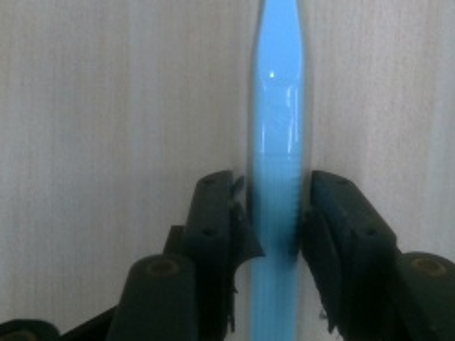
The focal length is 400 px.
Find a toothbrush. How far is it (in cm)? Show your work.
Pixel: (277, 121)
Opposite edges: (251, 175), (301, 176)
Span in the image = sqrt((301 - 251)^2 + (176 - 175)^2) = 50 px
Actual span: about 1.1 cm
Distance from the camera = focal length * actual span / span in the image = 400 * 1.1 / 50 = 8.8 cm
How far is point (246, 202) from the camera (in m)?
0.094
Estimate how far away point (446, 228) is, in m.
0.110
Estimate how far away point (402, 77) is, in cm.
10.3
